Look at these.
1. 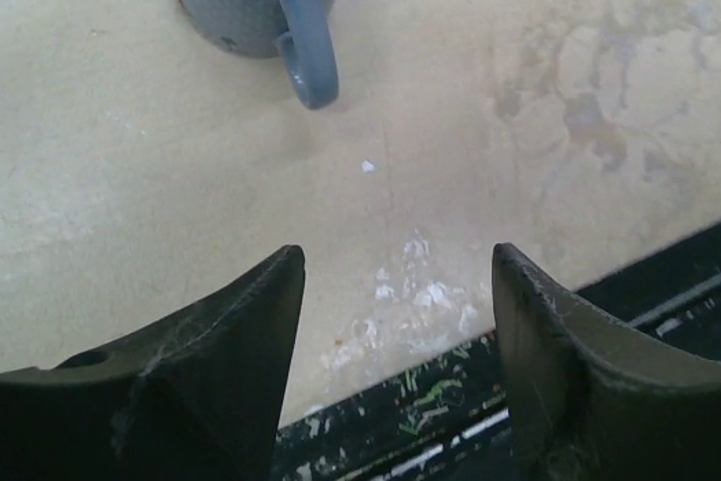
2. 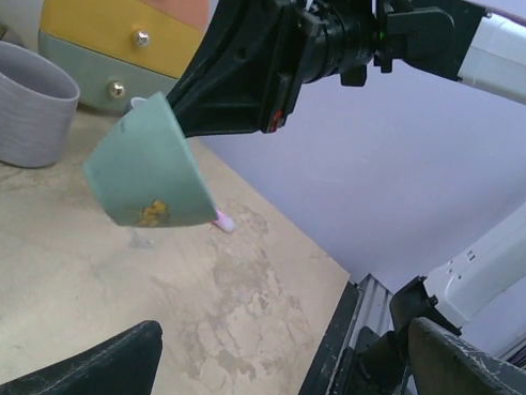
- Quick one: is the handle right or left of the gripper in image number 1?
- left
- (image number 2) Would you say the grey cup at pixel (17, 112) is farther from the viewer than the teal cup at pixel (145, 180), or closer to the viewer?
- farther
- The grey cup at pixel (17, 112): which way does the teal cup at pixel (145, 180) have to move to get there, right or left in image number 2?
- left
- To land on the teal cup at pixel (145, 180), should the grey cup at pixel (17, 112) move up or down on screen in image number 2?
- down
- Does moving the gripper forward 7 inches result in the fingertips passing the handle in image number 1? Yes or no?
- yes
